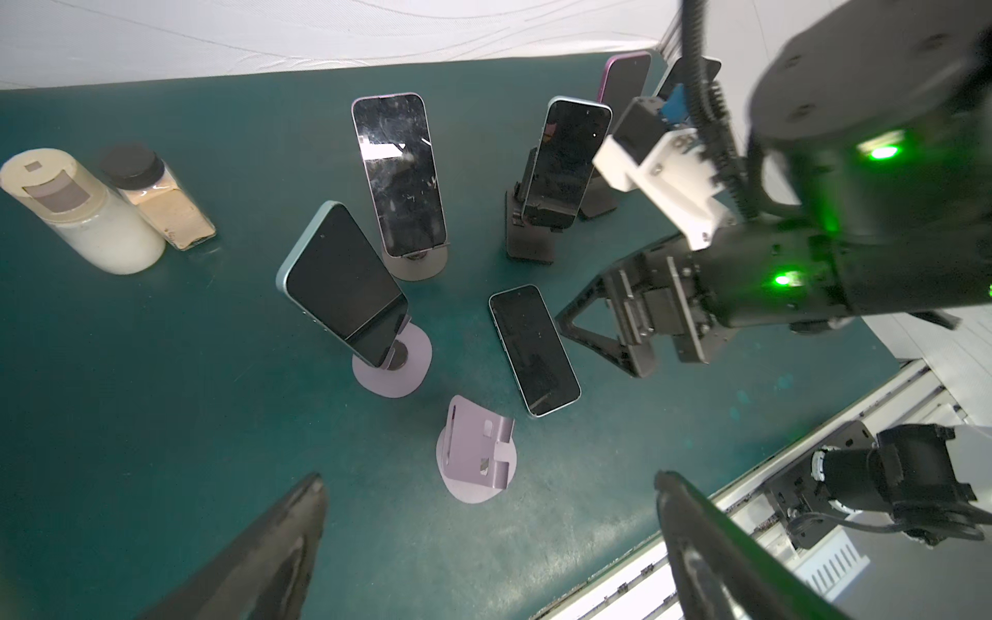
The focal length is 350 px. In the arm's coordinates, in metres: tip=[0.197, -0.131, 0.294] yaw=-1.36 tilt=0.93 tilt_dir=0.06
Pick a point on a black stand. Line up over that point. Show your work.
Black stand: pixel (528, 239)
Spot straight below the gripper: (429, 481)
Gap right in the image ≈ 0.118 m
Gap up in the image ≈ 0.283 m
Image right, in the arm's axes = (cos(yaw), sin(yaw)) = (cos(-1.36), sin(-1.36)) = (0.209, -0.978)
Image up, in the arm's axes = (-sin(yaw), cos(yaw)) = (0.978, 0.209)
Move = gap right × image right + gap up × image up = 0.118 × (0.209, -0.978) + 0.283 × (0.978, 0.209) = (0.301, -0.056) m
Goal = tip + move = (0.197, -0.131) + (0.301, -0.056) = (0.498, -0.187) m
Length of the move = √(0.301² + (-0.056)²) = 0.306 m
Already lined up (within 0.02 m)? 0.306 ≥ 0.02, so no
